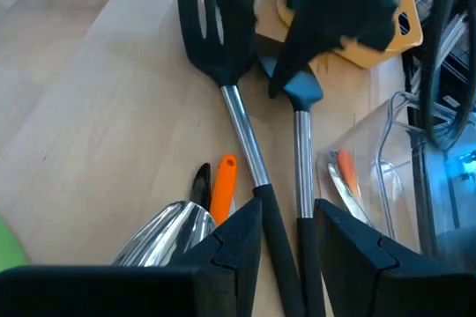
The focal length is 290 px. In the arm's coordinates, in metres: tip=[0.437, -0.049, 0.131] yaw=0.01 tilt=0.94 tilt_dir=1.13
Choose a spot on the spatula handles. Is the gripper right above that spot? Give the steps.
Spatula handles: at (279, 238)
Where the gripper would land: (182, 255)
Offset right in the picture: about 0.079 m
Offset up in the picture: about 0.019 m
Picture right, in the arm's axes = (cos(yaw), sin(yaw)) = (cos(0.01), sin(0.01)) = (1.000, 0.010)
Picture up, in the arm's axes = (-sin(yaw), cos(yaw)) = (-0.010, 1.000)
Move = offset right * picture right + offset up * picture up = 0.079 * (1.000, 0.010) + 0.019 * (-0.010, 1.000) = (0.079, 0.020) m
Goal = tip + move = (0.437, -0.049) + (0.079, 0.020) = (0.516, -0.029) m
Length of the move = sqrt(0.079^2 + 0.020^2) = 0.081 m
Lined up (within 0.02 m)? 0.081 >= 0.02, so no
